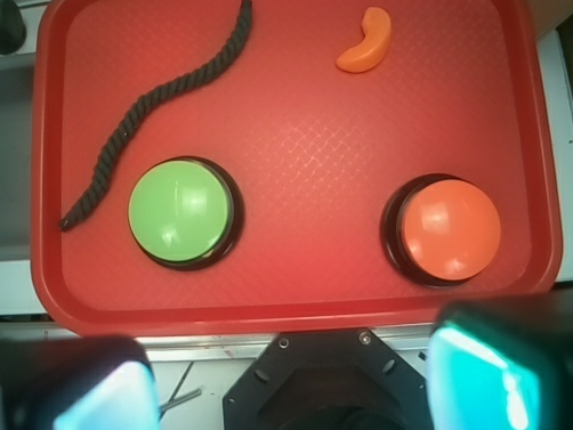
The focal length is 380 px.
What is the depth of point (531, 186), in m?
0.307
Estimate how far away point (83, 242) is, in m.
0.298
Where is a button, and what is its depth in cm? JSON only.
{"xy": [180, 211], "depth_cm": 26.5}
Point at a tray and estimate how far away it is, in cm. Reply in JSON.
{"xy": [293, 286], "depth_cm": 29.7}
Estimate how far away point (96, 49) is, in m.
0.310
